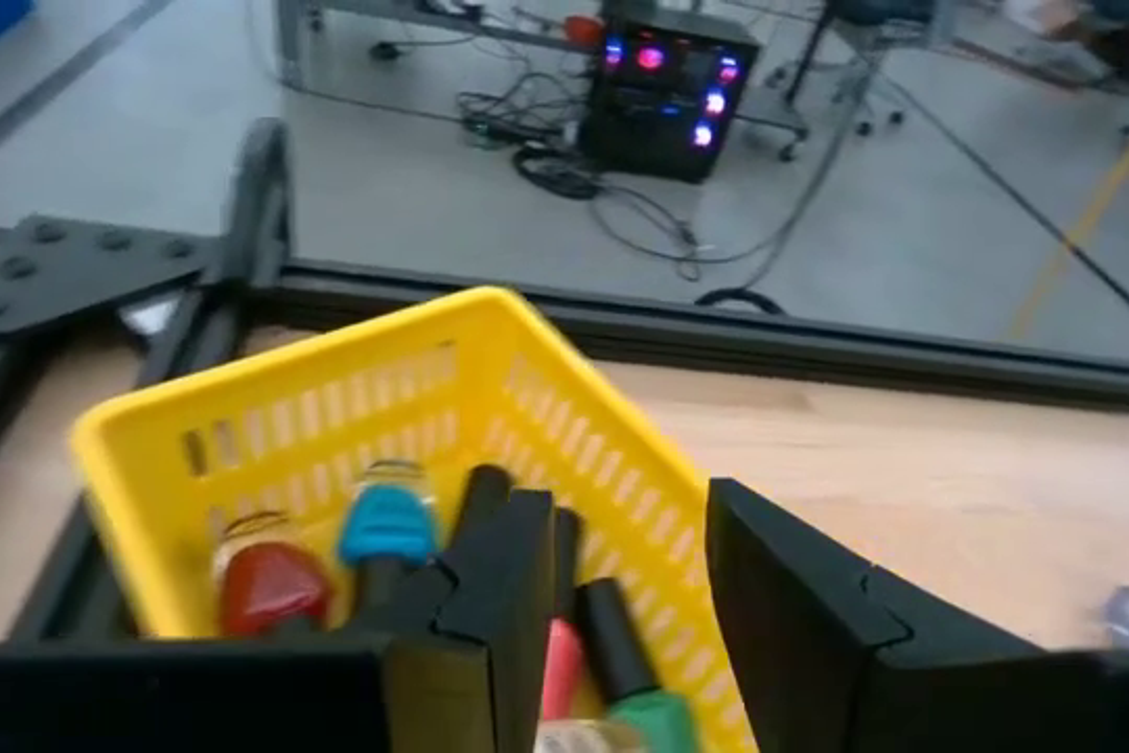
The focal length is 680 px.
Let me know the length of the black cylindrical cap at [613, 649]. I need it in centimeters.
It's about 3 centimetres long.

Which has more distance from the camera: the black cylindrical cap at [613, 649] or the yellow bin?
The yellow bin, I'd say.

